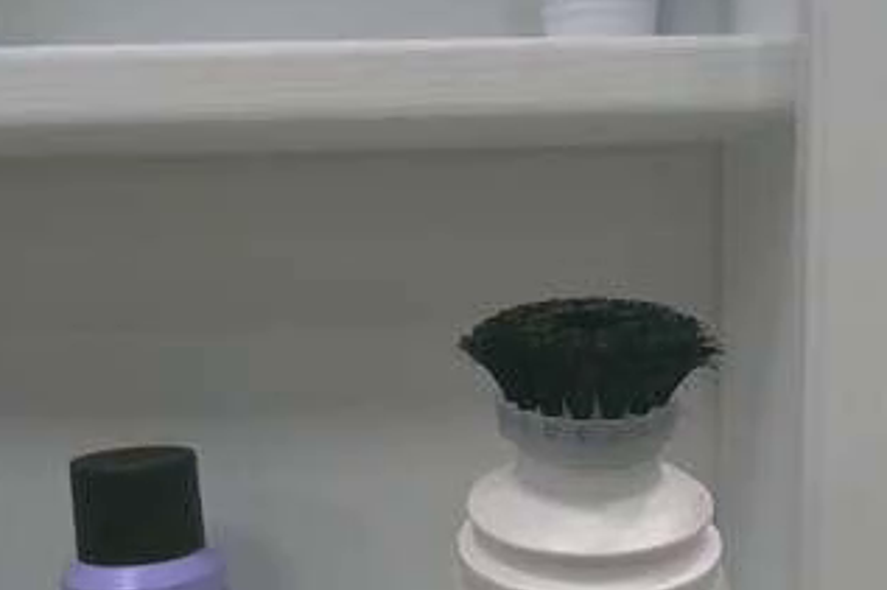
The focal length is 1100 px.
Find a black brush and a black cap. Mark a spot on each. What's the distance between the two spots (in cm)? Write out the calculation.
Black brush: pixel (583, 353), depth ≈ 15.8 cm
Black cap: pixel (135, 493), depth ≈ 29.2 cm
Difference in the image plane ≈ 11.5 cm
Depth difference = 29.2 - 15.8 = 13.4 cm
Distance = √(difference in the image plane² + depth difference²) = √(11.5² + 13.4²) = 17.7 cm
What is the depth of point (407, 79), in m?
0.251
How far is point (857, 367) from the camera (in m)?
0.248
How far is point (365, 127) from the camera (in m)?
0.272
